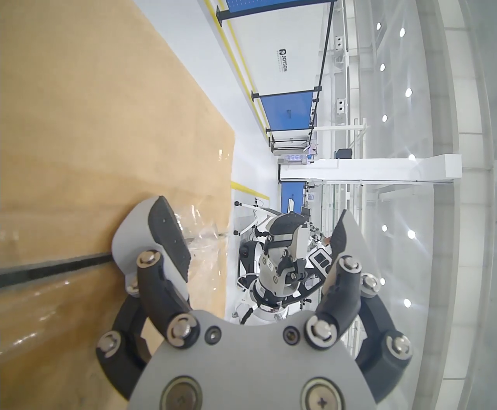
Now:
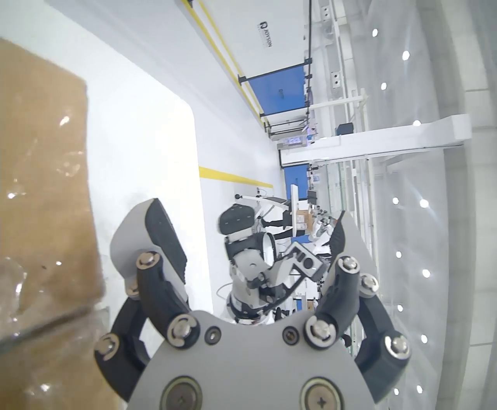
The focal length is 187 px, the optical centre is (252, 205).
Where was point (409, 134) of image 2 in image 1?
[403, 166]
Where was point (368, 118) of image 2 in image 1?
[366, 147]
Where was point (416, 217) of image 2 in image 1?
[402, 245]
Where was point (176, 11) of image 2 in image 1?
[206, 28]
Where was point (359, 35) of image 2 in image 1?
[367, 67]
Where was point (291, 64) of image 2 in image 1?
[301, 89]
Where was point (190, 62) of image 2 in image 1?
[212, 75]
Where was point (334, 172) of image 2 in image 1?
[329, 193]
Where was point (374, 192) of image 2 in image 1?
[364, 217]
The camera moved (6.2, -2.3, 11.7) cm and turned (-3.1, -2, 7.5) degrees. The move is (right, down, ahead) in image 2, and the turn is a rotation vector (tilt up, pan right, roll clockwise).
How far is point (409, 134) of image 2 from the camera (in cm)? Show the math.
Same point in image 1: (403, 166)
Lens distortion: too large to triangulate
Depth by eye: about 403.9 cm
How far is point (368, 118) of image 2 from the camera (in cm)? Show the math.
Same point in image 1: (366, 147)
Lens distortion: small
Corrected for the turn = (366, 147) rotated by (3.1, 2, -7.5) degrees = (368, 119)
Shift in y = 119 - 118 = 1 px, too small to triangulate
Depth by eye: about 518.3 cm
